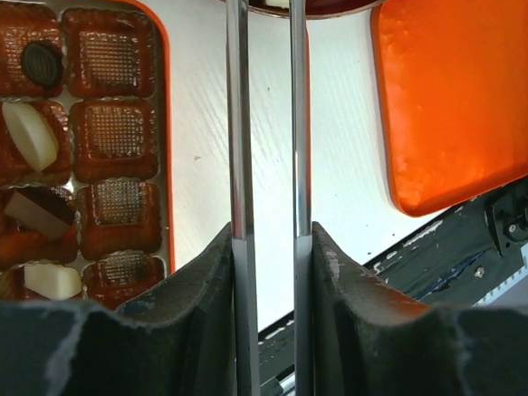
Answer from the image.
[request] Moving the orange lid the greatest distance sideways to touch a side border, which border, right or left, would it touch?
[A] left
[B] right
[reply] [A] left
[request] If this photo were flipped horizontally, which side would the orange lid be on, right or left?
[A] right
[B] left
[reply] [B] left
